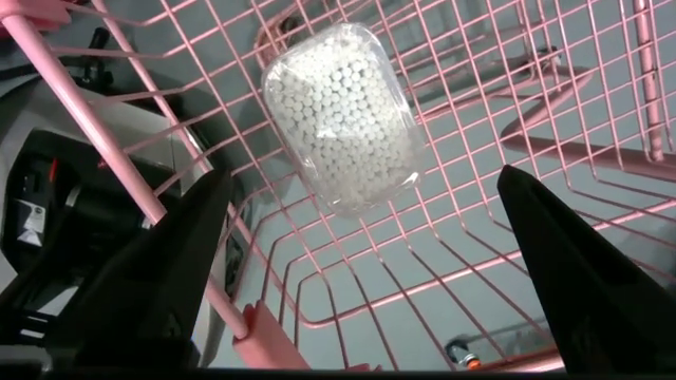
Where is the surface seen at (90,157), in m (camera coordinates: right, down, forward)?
(-0.448, -0.060, 0.637)

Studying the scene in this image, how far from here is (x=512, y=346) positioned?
1.15 m

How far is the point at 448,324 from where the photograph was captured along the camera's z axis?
1088mm

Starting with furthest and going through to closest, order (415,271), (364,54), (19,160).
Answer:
(415,271) → (19,160) → (364,54)

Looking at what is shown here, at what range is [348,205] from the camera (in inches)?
7.37

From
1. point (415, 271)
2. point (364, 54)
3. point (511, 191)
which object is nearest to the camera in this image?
point (511, 191)

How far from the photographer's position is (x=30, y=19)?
0.416 feet

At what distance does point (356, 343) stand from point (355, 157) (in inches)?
40.57

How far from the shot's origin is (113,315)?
6.8 cm

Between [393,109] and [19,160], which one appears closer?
[393,109]

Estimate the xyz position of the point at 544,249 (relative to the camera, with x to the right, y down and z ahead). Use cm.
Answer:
(5.7, 1.6, 9.5)

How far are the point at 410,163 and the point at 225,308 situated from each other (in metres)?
0.12

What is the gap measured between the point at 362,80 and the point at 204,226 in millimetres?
107

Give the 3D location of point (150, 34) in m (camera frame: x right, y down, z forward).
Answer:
(-0.392, -0.332, 0.738)

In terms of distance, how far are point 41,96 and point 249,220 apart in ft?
1.60

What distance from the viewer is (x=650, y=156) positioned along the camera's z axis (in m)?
0.32

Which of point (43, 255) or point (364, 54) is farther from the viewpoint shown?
point (43, 255)

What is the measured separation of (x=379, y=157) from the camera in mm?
183

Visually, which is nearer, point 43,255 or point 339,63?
point 339,63

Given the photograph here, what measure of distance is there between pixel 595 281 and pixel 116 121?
2.213ft

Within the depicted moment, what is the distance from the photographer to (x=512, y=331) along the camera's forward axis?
1129 millimetres

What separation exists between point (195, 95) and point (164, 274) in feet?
2.60

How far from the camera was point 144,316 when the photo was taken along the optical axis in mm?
69
